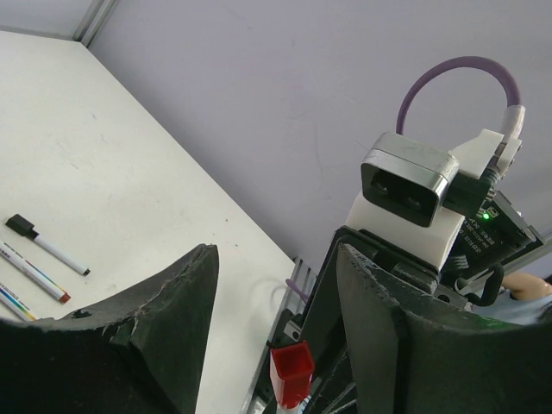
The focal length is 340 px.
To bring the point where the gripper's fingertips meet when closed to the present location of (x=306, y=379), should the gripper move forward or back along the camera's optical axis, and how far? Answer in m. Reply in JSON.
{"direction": "back", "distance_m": 0.032}

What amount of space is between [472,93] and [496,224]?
516 millimetres

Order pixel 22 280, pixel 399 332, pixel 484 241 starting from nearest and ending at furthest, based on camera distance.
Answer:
pixel 399 332
pixel 484 241
pixel 22 280

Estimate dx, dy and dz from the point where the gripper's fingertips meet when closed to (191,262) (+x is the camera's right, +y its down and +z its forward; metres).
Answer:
(-0.029, 0.000, -0.034)

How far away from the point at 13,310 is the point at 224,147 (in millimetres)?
541

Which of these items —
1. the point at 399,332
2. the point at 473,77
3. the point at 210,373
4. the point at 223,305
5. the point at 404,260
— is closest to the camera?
the point at 399,332

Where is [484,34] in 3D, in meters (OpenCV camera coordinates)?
(0.368, -0.313, 0.592)

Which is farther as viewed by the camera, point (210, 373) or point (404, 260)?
point (210, 373)

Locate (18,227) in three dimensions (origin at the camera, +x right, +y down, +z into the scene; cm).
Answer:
(-29.4, 1.9, 38.1)

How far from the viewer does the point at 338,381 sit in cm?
16.3

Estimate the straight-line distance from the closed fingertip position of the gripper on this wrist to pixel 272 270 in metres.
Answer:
0.59

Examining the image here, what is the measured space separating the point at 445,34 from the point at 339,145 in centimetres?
27.4

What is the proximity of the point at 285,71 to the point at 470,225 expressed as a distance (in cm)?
57.5

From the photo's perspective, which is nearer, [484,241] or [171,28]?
[484,241]

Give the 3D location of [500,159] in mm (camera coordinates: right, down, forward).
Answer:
(107, -25, 160)

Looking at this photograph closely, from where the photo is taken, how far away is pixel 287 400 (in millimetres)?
125

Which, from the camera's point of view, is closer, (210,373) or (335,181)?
(210,373)

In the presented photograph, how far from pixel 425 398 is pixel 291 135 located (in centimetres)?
70.9

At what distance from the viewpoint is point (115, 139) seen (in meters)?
0.62

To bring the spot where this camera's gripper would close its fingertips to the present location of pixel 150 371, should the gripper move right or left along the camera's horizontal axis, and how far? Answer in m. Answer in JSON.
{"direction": "left", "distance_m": 0.027}

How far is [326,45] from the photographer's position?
2.185 feet

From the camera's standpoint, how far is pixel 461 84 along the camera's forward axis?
0.62 metres

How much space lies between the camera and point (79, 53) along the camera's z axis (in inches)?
28.02

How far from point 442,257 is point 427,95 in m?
0.56

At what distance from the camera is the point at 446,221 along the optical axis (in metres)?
0.18

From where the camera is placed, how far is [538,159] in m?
0.63

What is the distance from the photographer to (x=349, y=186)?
74.7 cm
